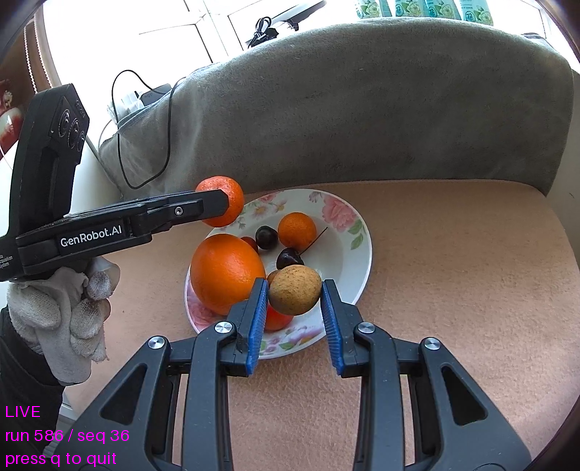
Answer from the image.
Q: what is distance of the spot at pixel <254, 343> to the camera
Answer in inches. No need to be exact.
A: roughly 3 inches
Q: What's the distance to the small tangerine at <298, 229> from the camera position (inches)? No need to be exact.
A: roughly 8 inches
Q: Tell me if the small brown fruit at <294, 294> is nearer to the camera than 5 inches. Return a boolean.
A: true
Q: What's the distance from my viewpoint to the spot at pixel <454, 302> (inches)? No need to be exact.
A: roughly 5 inches
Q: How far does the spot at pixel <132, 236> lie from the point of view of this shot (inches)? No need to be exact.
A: roughly 3 inches
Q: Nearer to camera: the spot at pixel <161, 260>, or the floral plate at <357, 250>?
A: the floral plate at <357, 250>
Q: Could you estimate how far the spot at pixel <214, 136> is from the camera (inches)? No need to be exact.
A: roughly 9 inches
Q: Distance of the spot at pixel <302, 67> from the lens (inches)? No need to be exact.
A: roughly 6 inches
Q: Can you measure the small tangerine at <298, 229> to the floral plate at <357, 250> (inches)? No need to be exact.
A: roughly 2 inches
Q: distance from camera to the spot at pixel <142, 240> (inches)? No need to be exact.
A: roughly 3 inches
